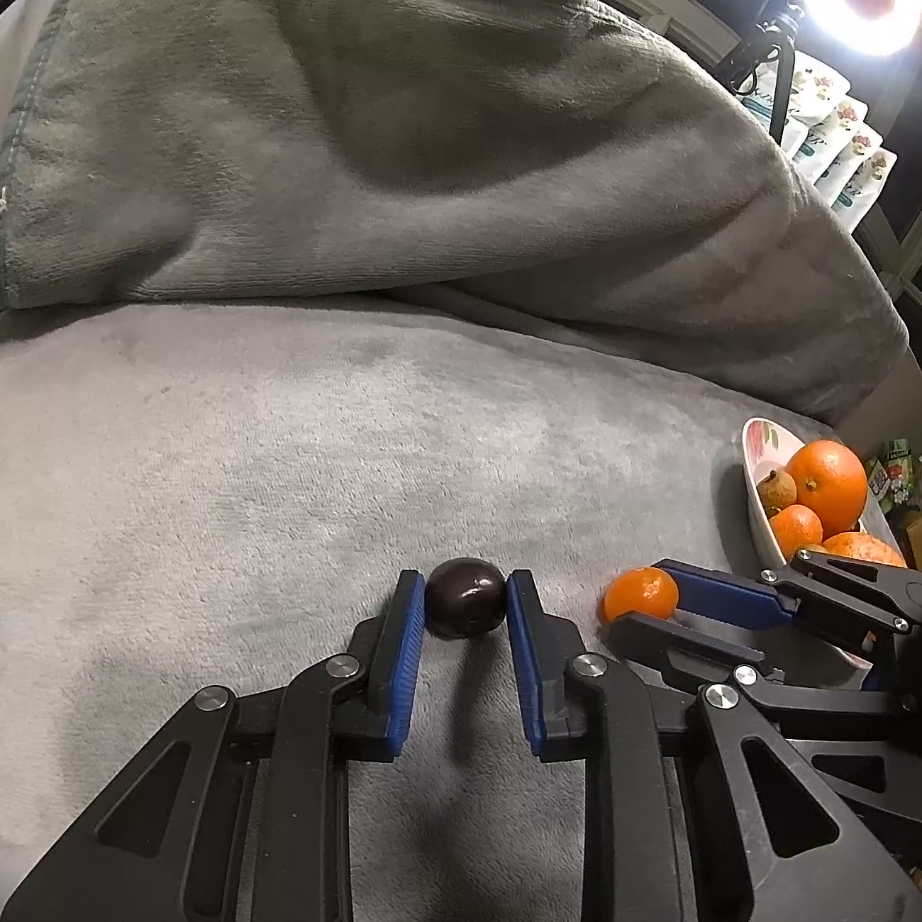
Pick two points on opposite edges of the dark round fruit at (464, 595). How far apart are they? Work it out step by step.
Physical size ~ 2.3 cm
Edges: (464, 557), (466, 637)
Apparent size = sqrt((466 - 464)**2 + (637 - 557)**2) = 80 px
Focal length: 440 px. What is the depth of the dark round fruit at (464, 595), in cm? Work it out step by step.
Distance = focal length * physical size / apparent size = 440 * 2.3 / 80 = 12.6 cm
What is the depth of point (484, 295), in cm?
23.4
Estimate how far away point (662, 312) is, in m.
0.250
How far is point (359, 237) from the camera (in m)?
0.168
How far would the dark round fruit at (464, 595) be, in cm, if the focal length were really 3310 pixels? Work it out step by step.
Distance = focal length * physical size / apparent size = 3310 * 2.3 / 80 = 95.2 cm
